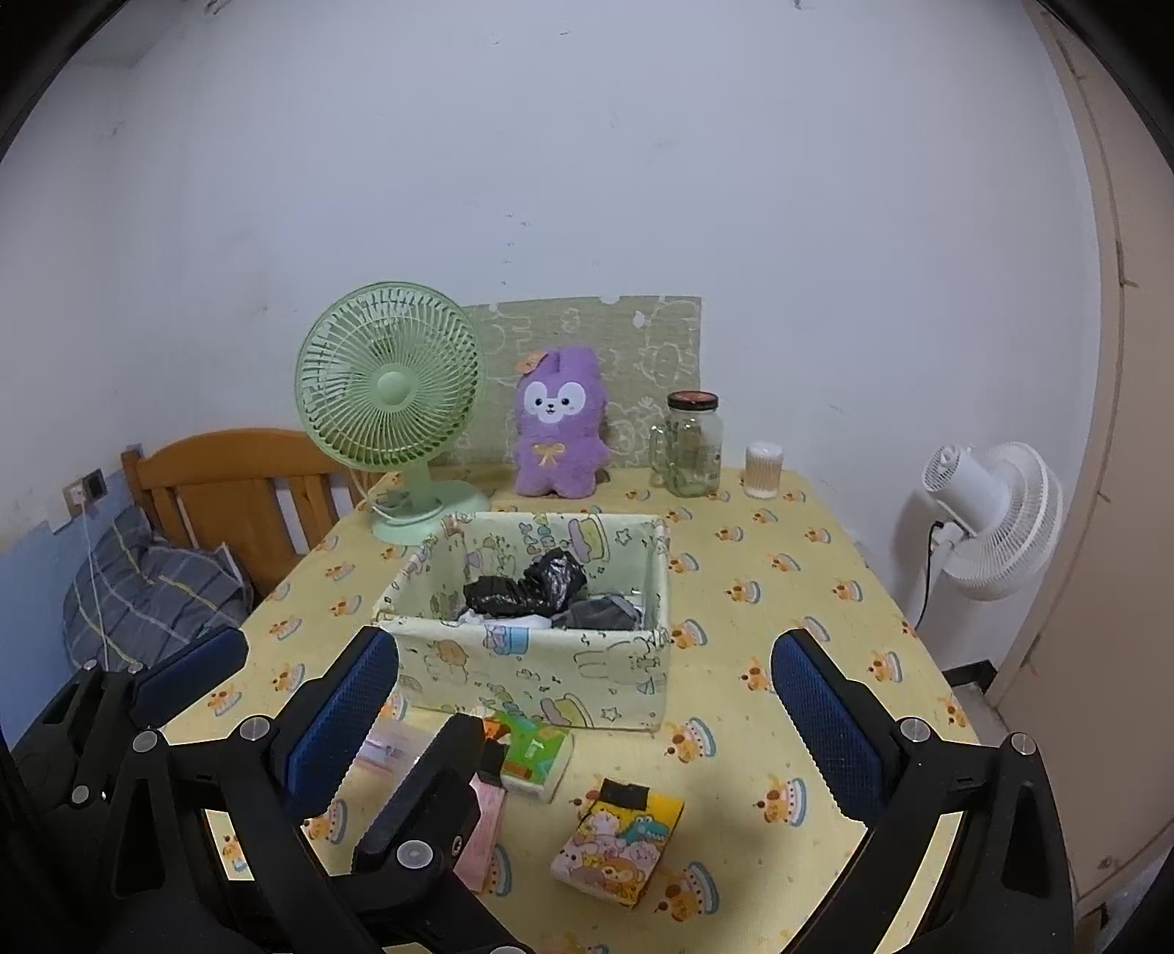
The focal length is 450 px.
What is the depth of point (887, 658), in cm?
31.7
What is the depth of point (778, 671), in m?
0.104
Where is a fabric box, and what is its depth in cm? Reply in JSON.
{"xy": [564, 677], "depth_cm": 26.9}
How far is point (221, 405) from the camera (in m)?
0.736
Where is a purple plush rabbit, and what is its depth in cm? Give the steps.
Pixel: (560, 452)
Edge pixels: (557, 349), (563, 497)
Apparent size = √((563 - 557)² + (497 - 349)²) = 148 px
Physical size ≈ 22.2 cm
Distance from the camera = focal length × physical size / apparent size = 450 × 22.2 / 148 = 67.5 cm
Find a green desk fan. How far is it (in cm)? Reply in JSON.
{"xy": [389, 379], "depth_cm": 41.9}
